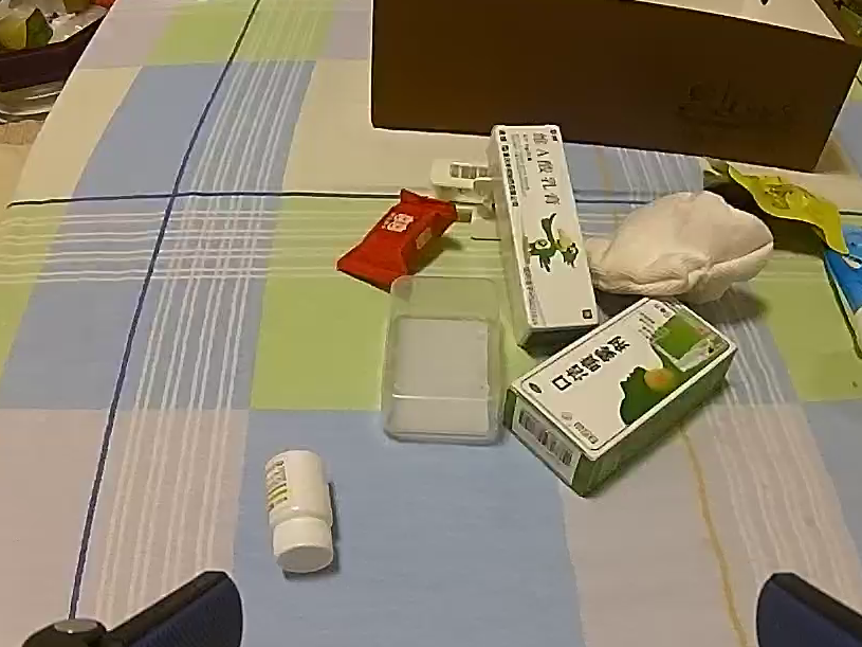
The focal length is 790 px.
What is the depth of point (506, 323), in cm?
43.4
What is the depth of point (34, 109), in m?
1.050
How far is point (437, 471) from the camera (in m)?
0.367
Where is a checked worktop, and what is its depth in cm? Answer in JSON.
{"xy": [415, 561], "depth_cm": 33.6}
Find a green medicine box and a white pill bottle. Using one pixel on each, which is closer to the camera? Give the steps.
Green medicine box: at (619, 396), depth ≈ 36.6 cm
White pill bottle: at (299, 511), depth ≈ 31.3 cm
Depths: 31.3 < 36.6
Answer: white pill bottle
